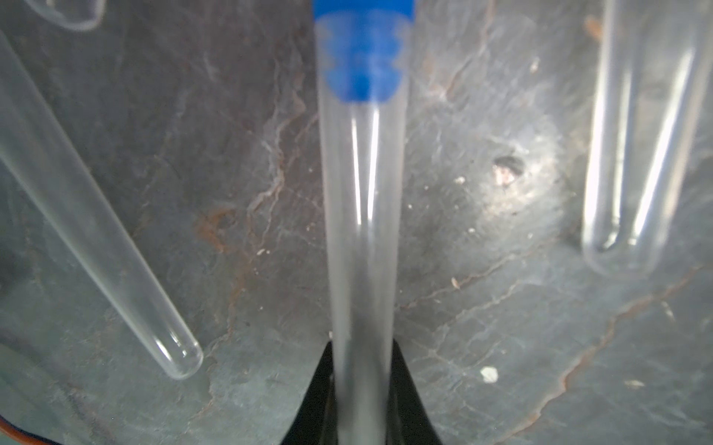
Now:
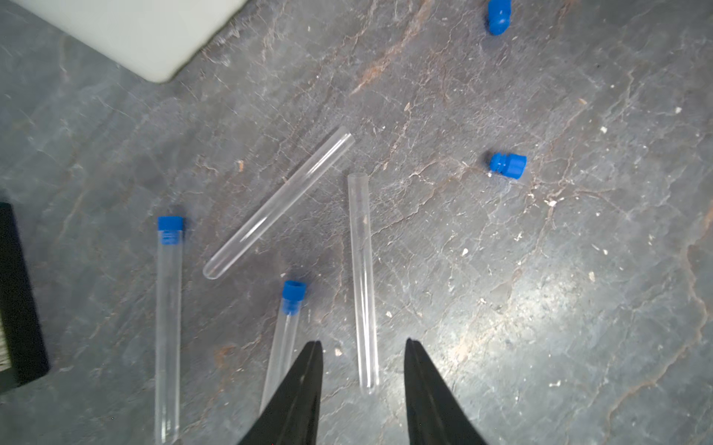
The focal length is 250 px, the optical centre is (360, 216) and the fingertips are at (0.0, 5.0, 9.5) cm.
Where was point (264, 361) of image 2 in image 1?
[310, 227]
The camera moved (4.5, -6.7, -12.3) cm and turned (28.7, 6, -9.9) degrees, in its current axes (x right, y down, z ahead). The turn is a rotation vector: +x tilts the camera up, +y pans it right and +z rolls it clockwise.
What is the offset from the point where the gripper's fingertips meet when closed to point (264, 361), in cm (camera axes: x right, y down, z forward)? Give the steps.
In image 1: (310, 227)
Lens distortion: small
Without the rotation = (310, 227) rotated by (-28.7, -6, 9.9) degrees = (258, 355)
Disparity in x = 258 - 264 = -6 px, too small to triangulate
Depth by eye ≈ 19.0 cm
Right of the camera ≈ -7.3 cm
Down from the camera ≈ 10.4 cm
From the fingertips = (right, down, depth) - fingertips = (-7.3, 10.4, 19.0) - (0.0, 5.0, 9.5) = (-7.3, 5.4, 9.5) cm
Would the fingertips close on that exact spot? no
